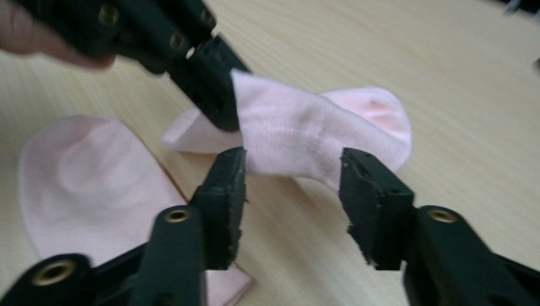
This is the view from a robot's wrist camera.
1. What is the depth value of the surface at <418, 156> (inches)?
Around 8.2 in
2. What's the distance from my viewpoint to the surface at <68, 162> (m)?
Around 0.200 m
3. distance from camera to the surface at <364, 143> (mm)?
Around 104 mm
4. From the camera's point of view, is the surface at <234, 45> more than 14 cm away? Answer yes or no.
Yes
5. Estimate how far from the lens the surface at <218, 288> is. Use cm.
Around 15.0 cm
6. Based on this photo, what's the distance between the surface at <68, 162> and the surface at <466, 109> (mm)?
Around 323 mm
